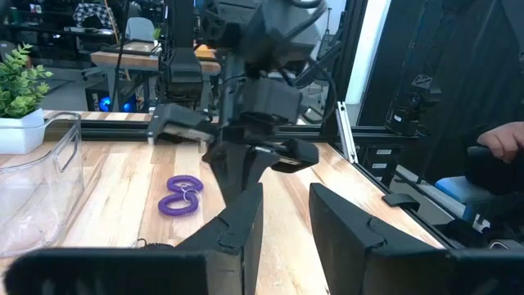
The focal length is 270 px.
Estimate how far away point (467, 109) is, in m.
2.048
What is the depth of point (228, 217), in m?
0.074
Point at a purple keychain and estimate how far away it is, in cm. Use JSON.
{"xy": [186, 191], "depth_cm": 41.0}
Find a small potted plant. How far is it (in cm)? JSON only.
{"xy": [22, 91], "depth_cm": 42.2}
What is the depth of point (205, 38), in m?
0.288
